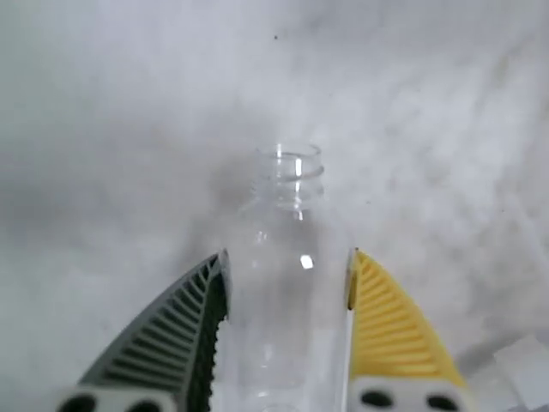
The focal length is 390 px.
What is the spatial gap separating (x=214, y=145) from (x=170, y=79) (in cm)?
2.4

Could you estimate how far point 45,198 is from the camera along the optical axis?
0.134m

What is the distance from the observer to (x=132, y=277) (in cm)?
14.5

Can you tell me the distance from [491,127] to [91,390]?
0.134m

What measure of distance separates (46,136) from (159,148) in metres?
0.036

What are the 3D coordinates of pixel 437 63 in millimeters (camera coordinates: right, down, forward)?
(49, -44, 119)

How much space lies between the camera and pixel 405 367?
9.1 cm

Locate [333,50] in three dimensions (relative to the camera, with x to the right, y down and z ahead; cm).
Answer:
(1.7, -4.7, 11.8)

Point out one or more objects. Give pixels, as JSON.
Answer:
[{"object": "uncapped bottle", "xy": [290, 167]}]

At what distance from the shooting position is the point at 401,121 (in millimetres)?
125

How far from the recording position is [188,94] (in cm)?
12.2

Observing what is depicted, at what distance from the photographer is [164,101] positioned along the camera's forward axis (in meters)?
0.123

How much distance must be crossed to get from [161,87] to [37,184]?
0.055 m

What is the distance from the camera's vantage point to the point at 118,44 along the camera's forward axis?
11.6 cm

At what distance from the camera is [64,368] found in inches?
6.26

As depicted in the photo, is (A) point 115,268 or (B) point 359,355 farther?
(A) point 115,268

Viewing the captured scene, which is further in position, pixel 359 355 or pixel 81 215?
pixel 81 215
